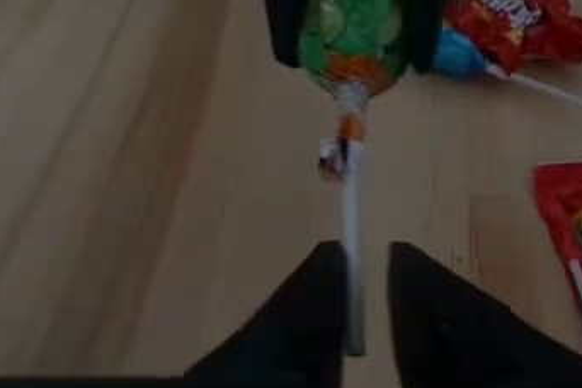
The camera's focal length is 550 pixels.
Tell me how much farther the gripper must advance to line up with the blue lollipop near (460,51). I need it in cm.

That'd be 15.7 cm.

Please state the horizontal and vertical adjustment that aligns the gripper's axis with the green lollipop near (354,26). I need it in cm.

The gripper should go 0.4 cm left and 4.5 cm up.

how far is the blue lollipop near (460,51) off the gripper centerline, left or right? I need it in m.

About 0.051 m right.

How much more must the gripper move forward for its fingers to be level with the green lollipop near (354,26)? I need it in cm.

Approximately 2.2 cm.

